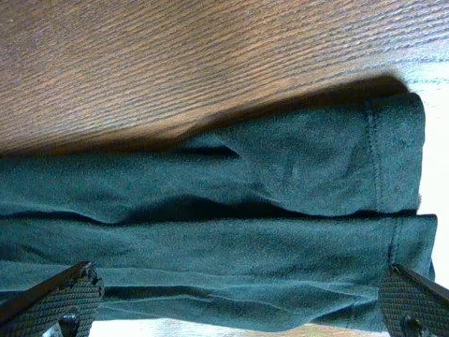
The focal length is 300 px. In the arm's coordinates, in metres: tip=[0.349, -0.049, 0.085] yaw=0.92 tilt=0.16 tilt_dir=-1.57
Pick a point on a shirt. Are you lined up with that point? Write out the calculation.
Shirt: at (224, 187)
Where the gripper would land: (260, 152)
Error right in the picture: about -0.022 m
Error up in the picture: about -0.028 m
Picture right, in the arm's axes = (cos(yaw), sin(yaw)) = (cos(0.92), sin(0.92)) = (0.606, 0.796)
Picture up, in the arm's axes = (-sin(yaw), cos(yaw)) = (-0.796, 0.606)
Move = error right * picture right + error up * picture up = -0.022 * (0.606, 0.796) + (-0.028) * (-0.796, 0.606) = (0.009, -0.034) m
Target = tip + move = (0.349, -0.049) + (0.009, -0.034) = (0.358, -0.083) m
Length of the move = sqrt(0.009^2 + (-0.034)^2) = 0.035 m
Lined up (within 0.02 m)? 0.035 >= 0.02, so no
